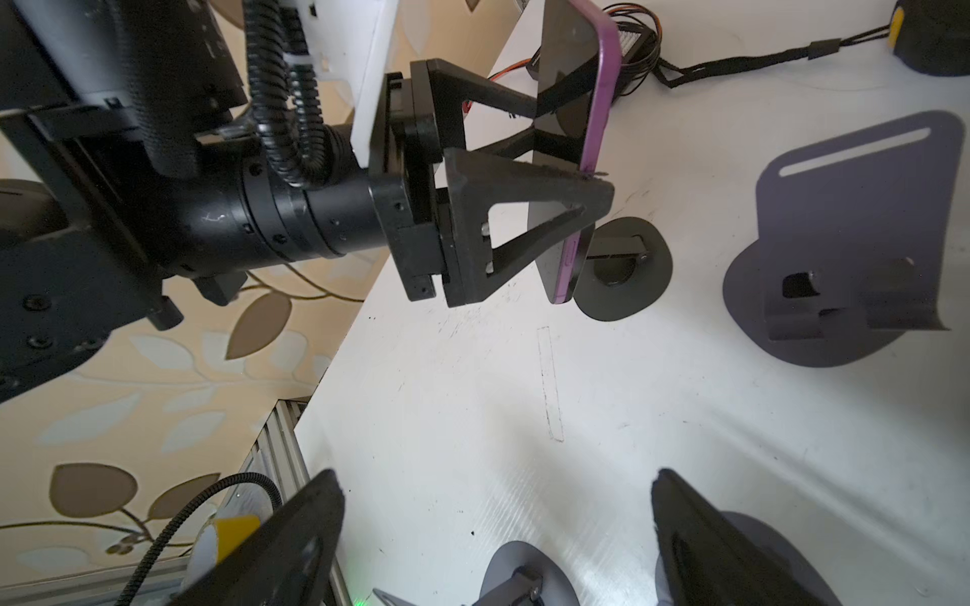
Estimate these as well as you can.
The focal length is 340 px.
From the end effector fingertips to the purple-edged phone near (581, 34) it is 15.3 cm.
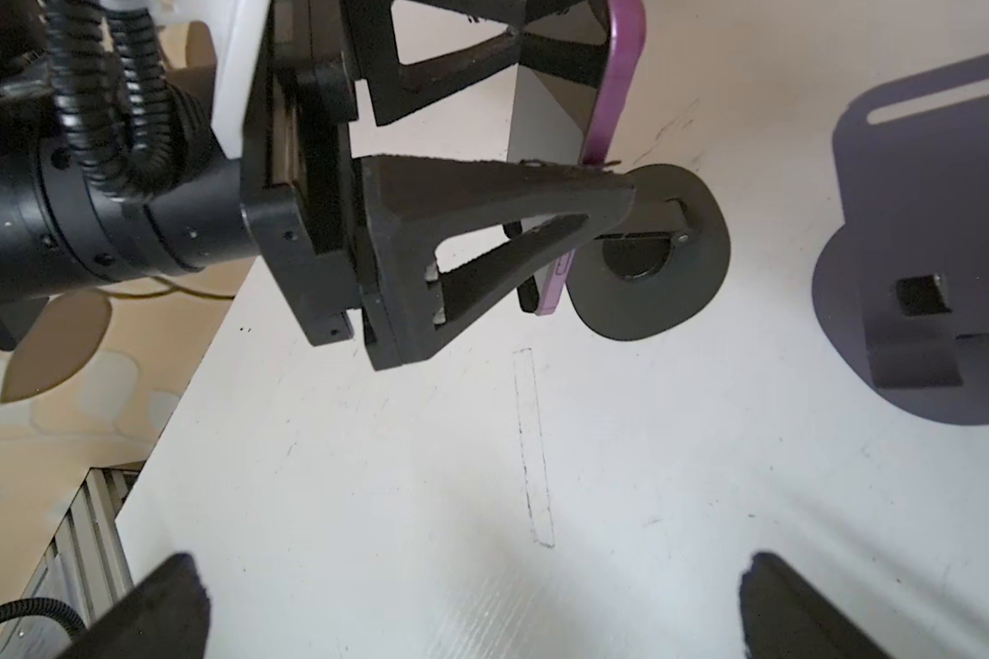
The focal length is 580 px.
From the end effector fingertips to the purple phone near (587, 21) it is 12.5 cm.
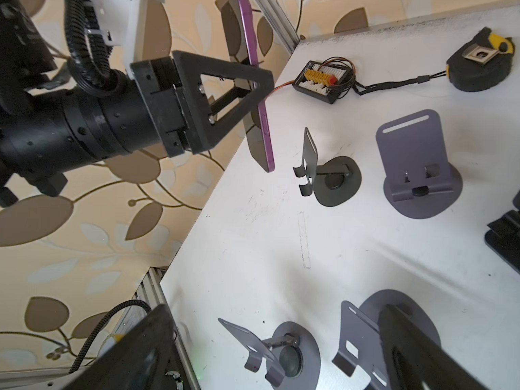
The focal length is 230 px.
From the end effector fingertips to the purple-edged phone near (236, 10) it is 20.4 cm.
